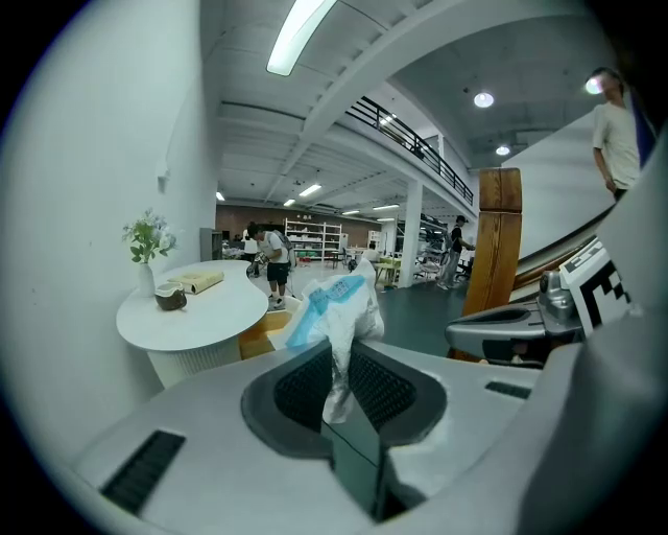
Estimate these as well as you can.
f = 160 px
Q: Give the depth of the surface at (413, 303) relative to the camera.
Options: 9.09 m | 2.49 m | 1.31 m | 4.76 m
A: 2.49 m
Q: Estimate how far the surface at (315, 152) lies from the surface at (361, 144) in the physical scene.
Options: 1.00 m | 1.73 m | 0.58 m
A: 1.00 m
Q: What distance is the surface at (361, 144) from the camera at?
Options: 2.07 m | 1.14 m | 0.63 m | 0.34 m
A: 2.07 m
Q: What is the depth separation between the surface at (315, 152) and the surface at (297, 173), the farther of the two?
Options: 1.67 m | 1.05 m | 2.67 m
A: 1.05 m
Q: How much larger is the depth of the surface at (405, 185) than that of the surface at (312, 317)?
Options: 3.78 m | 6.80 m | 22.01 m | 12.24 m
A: 3.78 m
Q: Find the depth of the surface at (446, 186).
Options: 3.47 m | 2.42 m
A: 3.47 m
